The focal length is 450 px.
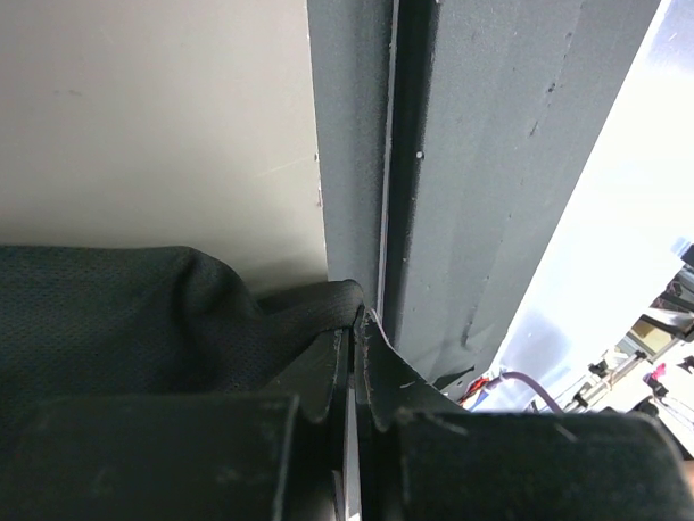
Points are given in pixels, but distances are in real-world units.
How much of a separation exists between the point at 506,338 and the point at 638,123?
19.5 cm

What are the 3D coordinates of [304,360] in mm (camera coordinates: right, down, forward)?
(-9, 22, 98)

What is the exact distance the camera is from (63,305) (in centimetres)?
11.2

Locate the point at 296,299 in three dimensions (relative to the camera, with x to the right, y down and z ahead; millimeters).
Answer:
(-17, 13, 149)

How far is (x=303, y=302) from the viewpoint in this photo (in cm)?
14.6

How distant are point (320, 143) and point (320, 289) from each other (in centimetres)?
4.7

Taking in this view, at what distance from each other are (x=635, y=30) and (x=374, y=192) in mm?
129

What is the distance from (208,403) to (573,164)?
9.35 inches

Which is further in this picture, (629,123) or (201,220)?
(629,123)

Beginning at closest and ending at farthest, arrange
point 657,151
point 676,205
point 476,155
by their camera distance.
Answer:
point 476,155, point 657,151, point 676,205

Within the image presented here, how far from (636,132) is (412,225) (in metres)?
0.167

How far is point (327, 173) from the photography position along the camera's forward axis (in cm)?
14.7

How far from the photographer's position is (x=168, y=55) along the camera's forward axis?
0.309 feet

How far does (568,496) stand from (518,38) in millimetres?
153

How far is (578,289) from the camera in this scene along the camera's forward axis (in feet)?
1.332

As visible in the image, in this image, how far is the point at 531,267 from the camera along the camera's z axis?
29.1 centimetres

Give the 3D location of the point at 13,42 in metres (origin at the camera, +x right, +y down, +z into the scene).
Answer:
(-0.059, -0.039, 0.079)

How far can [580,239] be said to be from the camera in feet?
1.049

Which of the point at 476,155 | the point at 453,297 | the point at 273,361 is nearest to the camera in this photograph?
the point at 273,361

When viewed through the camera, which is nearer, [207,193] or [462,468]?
[462,468]

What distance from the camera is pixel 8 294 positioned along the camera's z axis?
104mm

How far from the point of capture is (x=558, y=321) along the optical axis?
0.441 meters
